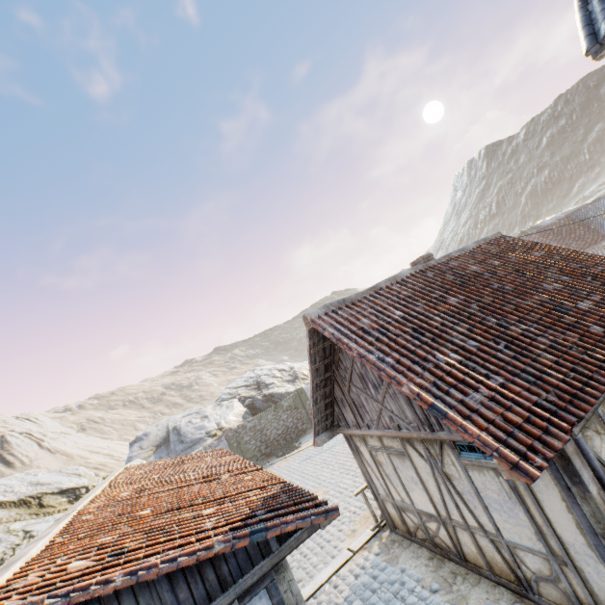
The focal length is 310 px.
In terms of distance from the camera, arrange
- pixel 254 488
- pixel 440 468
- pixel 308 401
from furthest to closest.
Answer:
pixel 308 401, pixel 254 488, pixel 440 468

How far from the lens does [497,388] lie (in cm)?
446

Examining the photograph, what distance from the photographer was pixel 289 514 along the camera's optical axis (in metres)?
4.66

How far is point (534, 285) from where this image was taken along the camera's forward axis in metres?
7.01

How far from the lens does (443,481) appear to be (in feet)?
19.5

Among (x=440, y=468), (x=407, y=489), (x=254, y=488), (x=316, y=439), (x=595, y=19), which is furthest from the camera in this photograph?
(x=316, y=439)

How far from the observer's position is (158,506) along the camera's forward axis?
6.12 m

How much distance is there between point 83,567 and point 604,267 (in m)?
11.6

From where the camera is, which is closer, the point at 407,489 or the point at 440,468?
the point at 440,468

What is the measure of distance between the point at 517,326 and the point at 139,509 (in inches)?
323

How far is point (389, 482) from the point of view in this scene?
770 cm

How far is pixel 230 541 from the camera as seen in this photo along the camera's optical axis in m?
4.00

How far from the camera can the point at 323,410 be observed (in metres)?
8.14

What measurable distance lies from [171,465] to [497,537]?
34.4 ft

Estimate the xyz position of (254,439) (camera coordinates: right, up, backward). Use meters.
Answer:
(-3.49, -10.13, -22.69)

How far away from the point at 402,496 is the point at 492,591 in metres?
2.20

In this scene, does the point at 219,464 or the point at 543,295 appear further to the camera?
the point at 219,464

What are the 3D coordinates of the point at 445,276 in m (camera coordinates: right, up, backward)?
(3.58, 0.63, -7.69)

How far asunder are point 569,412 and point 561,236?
2897 cm

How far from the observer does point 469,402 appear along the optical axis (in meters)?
4.29

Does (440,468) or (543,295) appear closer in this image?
(440,468)

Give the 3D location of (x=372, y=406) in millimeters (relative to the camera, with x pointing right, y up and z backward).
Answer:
(1538, -2272, -6740)

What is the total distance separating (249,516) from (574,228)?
33.8m
